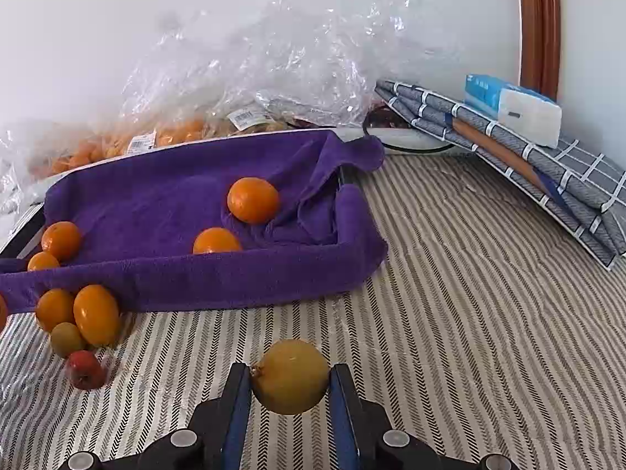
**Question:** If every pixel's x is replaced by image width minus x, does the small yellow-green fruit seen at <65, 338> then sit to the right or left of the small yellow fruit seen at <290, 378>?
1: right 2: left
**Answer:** 1

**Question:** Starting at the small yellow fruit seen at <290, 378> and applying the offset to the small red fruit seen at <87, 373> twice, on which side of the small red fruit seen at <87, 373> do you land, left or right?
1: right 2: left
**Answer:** 2

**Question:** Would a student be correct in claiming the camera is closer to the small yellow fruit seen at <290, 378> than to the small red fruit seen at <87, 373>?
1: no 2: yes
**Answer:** 2

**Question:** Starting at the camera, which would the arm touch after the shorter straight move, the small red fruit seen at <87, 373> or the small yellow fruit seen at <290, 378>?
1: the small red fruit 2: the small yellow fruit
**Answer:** 2

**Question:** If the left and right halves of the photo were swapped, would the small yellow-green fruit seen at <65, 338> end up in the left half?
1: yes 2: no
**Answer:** 2

